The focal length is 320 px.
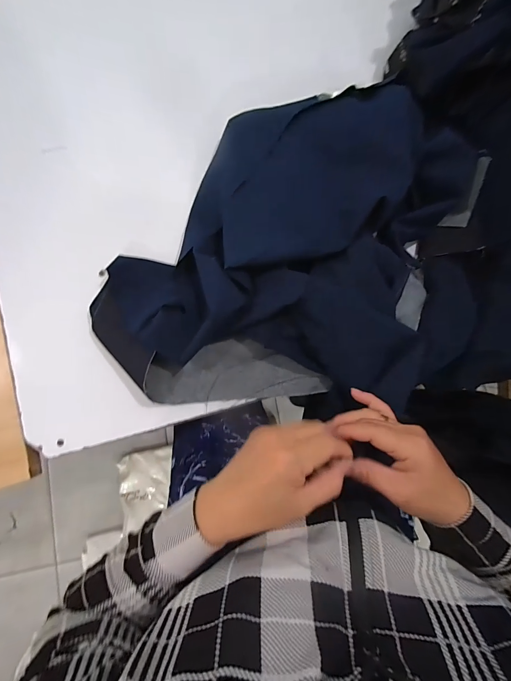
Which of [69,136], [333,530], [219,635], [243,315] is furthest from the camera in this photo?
[69,136]

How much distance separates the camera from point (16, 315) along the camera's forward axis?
0.422 metres

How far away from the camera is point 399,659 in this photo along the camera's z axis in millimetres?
187

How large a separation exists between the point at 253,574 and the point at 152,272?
342 mm

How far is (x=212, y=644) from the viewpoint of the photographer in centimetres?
18.2

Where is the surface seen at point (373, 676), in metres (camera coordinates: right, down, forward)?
(0.064, 0.183, 0.174)

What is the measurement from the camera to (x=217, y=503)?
0.250 m

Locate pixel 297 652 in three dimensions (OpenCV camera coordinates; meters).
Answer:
(0.024, 0.177, 0.181)

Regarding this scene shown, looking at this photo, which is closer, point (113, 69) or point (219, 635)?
point (219, 635)

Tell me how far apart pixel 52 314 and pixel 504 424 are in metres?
0.749

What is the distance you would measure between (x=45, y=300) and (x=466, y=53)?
2.071 ft

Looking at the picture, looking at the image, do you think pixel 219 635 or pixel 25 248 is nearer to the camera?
pixel 219 635

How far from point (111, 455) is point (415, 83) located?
1173 mm

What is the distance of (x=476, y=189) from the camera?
0.420m

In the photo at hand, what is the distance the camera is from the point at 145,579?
0.258m

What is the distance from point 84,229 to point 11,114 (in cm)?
18.0

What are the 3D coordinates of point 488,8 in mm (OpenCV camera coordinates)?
(267, -380, 366)

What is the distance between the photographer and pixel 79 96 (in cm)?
50.0

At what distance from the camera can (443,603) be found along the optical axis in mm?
220

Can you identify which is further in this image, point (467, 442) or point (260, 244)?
point (467, 442)

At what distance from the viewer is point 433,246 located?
443 mm

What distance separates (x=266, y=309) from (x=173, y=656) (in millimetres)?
307

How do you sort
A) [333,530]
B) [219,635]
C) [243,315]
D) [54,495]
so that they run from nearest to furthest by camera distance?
[219,635]
[333,530]
[243,315]
[54,495]
